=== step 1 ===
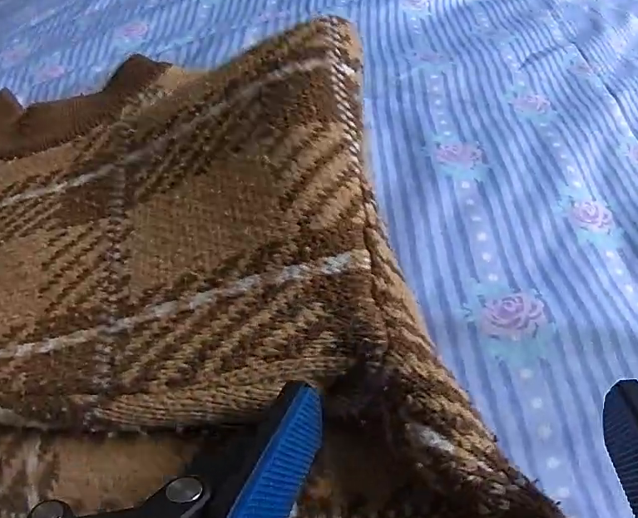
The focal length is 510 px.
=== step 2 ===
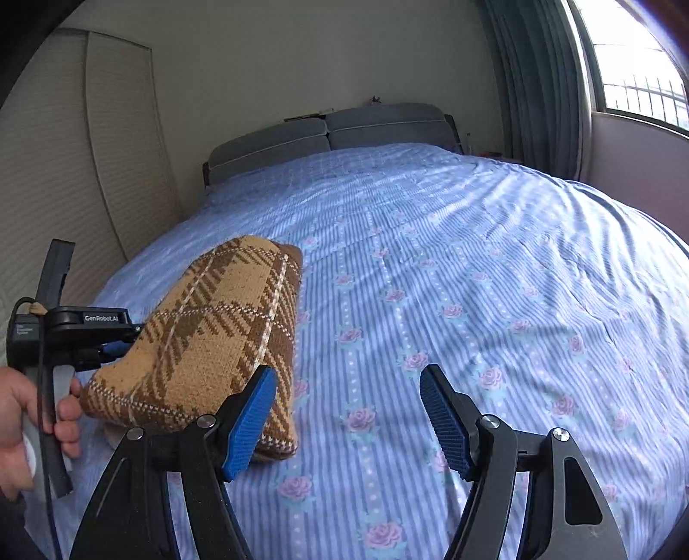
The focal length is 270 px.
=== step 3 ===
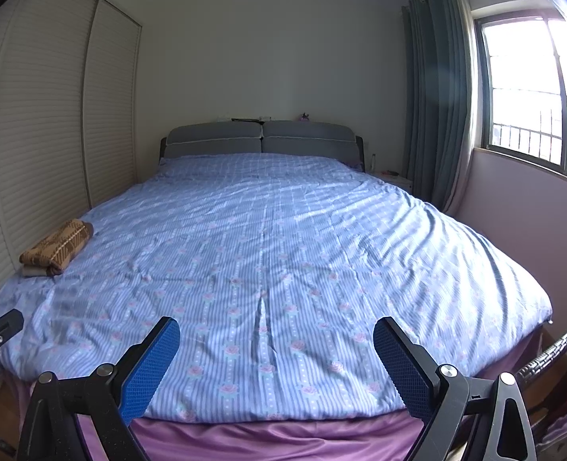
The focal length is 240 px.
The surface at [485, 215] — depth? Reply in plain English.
Looks like 52.2 in.
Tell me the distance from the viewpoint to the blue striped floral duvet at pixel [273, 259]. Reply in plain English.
Looks like 21.9 in.
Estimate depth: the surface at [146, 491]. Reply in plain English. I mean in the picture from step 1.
Estimated at 4.9 in.
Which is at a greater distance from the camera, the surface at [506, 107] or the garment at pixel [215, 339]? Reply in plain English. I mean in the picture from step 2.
The surface at [506, 107], I'd say.
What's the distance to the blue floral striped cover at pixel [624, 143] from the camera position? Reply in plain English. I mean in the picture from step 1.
That's 8.8 in.
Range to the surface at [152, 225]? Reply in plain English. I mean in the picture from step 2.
I'd estimate 59.8 in.
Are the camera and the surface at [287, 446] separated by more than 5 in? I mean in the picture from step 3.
Yep.
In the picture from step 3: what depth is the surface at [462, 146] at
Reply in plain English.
About 55.4 in from the camera.
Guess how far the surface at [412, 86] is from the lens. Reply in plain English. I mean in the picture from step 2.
Depth: 62.5 in.
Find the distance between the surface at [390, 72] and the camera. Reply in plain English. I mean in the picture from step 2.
60.2 in.
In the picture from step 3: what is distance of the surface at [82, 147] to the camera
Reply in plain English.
Somewhere near 52.0 in.
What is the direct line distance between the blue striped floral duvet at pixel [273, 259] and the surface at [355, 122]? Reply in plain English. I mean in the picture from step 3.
It's about 88.0 in.
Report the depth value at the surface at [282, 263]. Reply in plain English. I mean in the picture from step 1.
That's 5.8 in.
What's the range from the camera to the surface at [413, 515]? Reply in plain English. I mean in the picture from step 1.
The camera is 4.5 in from the surface at [413, 515].
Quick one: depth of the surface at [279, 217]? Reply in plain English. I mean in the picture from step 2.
23.3 in or so.
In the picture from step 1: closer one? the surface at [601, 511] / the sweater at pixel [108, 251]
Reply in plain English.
The surface at [601, 511] is closest.
